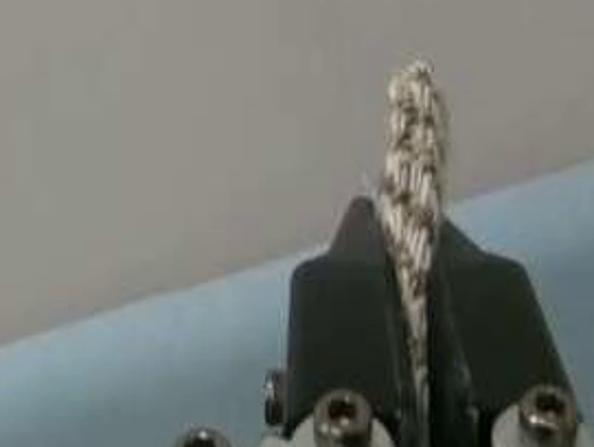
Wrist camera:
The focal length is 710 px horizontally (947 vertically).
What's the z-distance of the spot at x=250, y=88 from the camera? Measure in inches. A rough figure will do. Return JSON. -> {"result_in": 27}
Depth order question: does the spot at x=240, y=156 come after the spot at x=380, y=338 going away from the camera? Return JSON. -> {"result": true}
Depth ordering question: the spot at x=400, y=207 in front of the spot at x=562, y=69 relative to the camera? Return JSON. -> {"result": true}
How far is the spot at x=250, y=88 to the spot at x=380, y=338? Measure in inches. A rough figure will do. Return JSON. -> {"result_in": 23}
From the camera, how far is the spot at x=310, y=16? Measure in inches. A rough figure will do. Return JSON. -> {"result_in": 26}
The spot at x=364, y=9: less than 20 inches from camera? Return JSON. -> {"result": false}
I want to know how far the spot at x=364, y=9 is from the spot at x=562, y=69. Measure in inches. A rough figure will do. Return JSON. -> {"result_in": 8}
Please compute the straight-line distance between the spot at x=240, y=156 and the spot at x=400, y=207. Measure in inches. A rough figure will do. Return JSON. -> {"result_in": 22}
